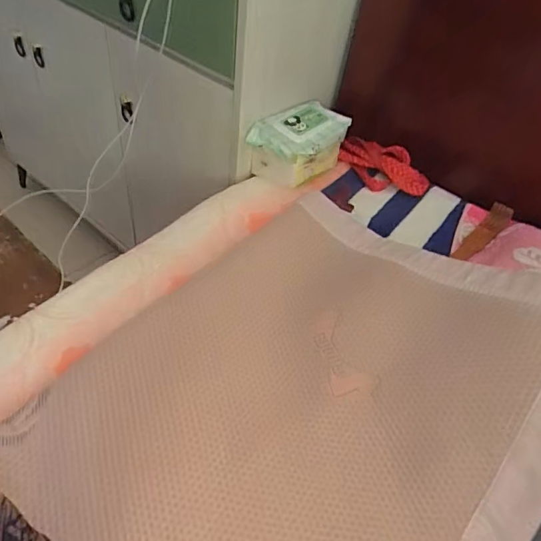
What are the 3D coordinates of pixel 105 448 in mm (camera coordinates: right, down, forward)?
(-159, 172, 444)

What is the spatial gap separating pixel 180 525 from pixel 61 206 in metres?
1.21

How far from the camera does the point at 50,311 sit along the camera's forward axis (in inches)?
22.12

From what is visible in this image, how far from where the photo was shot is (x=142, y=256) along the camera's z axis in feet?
2.06

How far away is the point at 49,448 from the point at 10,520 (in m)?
0.18

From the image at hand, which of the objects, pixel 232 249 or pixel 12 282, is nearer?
pixel 232 249

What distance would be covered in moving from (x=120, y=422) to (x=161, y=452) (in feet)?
0.17

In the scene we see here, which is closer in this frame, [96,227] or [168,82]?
[168,82]

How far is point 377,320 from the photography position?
0.55 m

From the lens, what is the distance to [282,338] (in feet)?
1.77

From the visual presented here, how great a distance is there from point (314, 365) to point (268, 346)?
5.6cm

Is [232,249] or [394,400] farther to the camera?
[232,249]

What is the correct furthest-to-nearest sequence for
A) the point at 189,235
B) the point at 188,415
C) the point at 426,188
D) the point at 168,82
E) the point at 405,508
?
the point at 168,82 → the point at 426,188 → the point at 189,235 → the point at 188,415 → the point at 405,508

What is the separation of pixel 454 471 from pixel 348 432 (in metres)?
0.10

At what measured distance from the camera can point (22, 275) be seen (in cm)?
70.5

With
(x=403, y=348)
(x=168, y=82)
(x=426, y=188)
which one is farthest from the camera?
(x=168, y=82)

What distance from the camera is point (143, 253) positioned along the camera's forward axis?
63.1cm

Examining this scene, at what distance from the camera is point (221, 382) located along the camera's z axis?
0.50 metres

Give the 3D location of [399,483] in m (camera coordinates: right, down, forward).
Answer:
(0.124, 0.204, 0.441)

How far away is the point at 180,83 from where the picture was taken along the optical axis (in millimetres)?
846

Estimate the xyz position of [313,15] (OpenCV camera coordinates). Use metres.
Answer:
(0.070, -0.416, 0.750)

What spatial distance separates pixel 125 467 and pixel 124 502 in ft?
0.10

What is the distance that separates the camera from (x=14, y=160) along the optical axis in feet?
4.95
